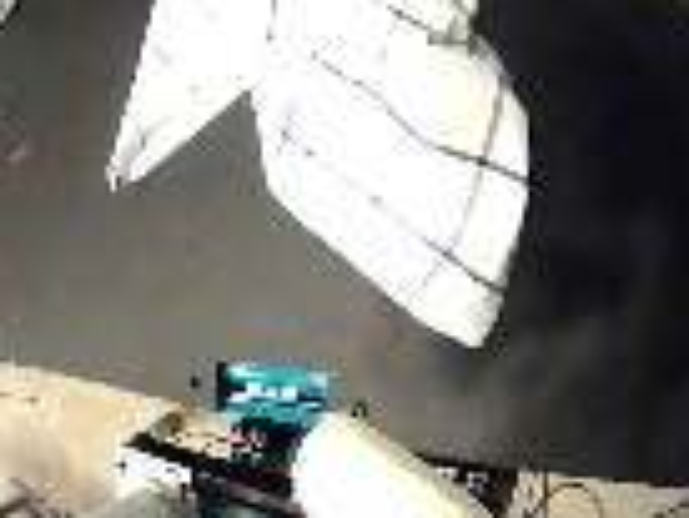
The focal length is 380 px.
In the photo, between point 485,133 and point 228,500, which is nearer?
point 485,133

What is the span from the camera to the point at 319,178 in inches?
10.13

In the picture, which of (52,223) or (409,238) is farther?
(52,223)

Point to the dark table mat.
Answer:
[686, 259]

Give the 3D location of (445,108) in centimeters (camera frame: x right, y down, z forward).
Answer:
(5.4, -7.8, 20.4)

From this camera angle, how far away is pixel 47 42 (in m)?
0.378

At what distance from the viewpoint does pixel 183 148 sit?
0.998 ft

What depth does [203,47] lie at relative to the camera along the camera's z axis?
0.936 ft

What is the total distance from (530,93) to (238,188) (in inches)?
8.18

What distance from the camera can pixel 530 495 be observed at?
95.7 centimetres

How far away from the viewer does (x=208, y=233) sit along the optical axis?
0.294m

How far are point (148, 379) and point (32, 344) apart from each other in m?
0.224

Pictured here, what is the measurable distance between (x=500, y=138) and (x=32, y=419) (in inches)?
97.79

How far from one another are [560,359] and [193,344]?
0.871 feet

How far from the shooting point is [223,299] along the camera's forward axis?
0.946ft

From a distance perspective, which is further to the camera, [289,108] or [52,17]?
[52,17]

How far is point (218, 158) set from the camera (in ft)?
0.963

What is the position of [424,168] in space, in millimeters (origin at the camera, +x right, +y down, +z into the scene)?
(45, -49, 218)
